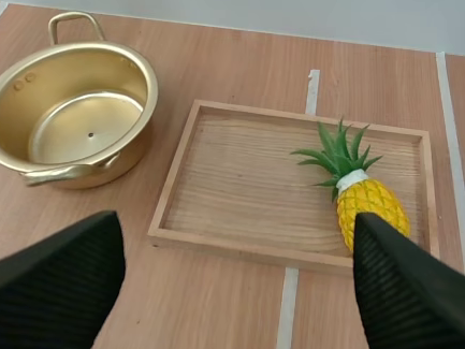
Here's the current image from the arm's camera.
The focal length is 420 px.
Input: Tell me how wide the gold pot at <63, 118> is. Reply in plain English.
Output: It's about 16.0 cm across.
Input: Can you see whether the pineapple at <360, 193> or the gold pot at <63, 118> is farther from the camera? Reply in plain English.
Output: The more distant is the gold pot.
